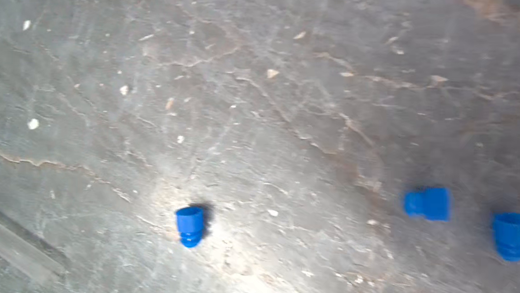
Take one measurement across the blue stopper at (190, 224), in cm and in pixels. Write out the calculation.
Actual span ≈ 2.3 cm
Endpoints: (189, 207), (192, 246)
Span in pixels = sqrt((192 - 189)^2 + (246 - 207)^2) = 39 px
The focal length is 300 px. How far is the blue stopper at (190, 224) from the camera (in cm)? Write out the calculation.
Depth = focal length * actual span / span in pixels = 300 * 2.3 / 39 = 17.7 cm
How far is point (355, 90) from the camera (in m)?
0.169
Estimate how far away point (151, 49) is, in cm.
18.6
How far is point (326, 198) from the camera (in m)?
0.178
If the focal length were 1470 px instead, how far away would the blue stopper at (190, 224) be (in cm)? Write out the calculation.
Depth = focal length * actual span / span in pixels = 1470 * 2.3 / 39 = 86.7 cm
